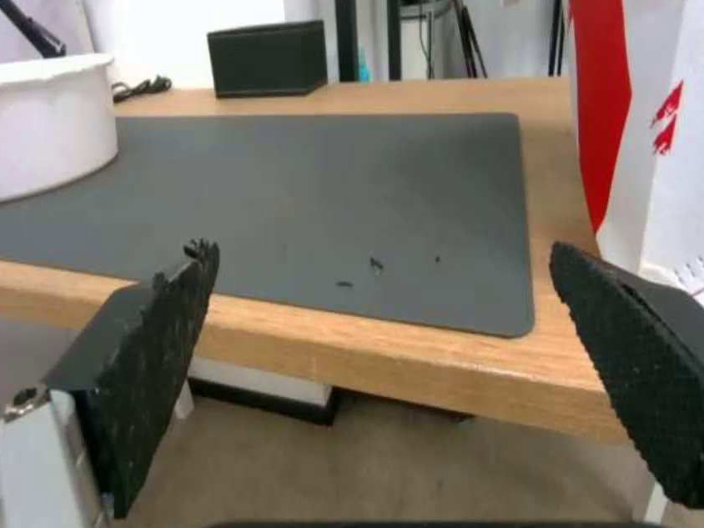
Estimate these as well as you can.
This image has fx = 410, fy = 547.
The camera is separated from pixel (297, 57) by 75.5 centimeters.
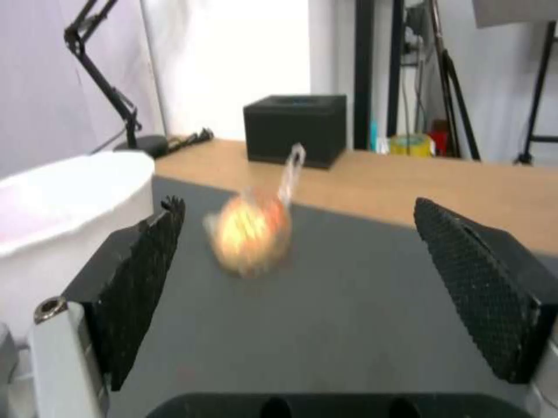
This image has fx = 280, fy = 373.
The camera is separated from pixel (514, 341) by 7.4 centimeters.
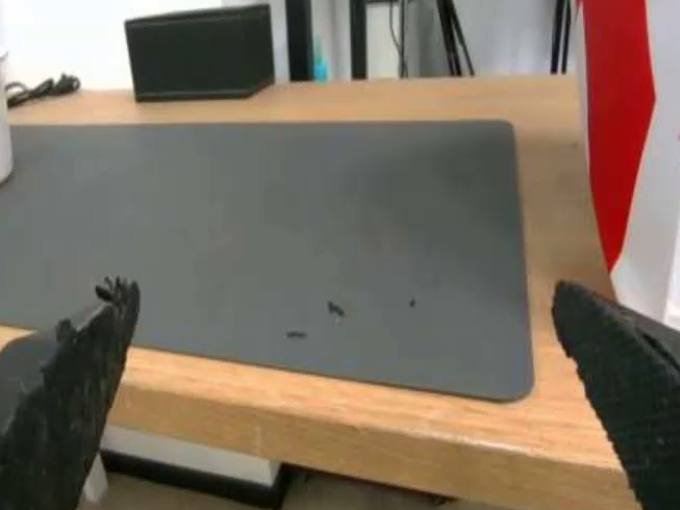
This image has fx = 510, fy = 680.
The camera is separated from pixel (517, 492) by 22.3 centimeters.
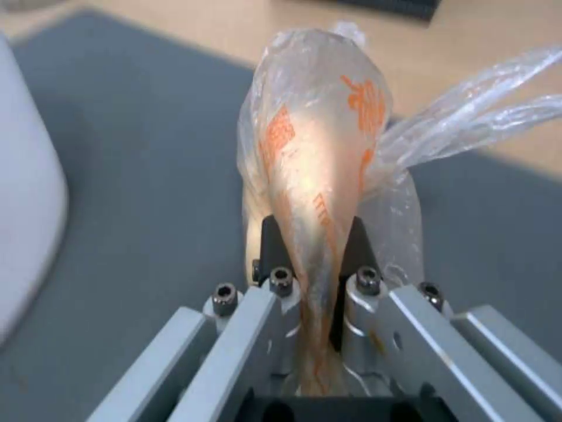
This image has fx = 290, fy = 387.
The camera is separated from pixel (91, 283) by 14.9 centimeters.
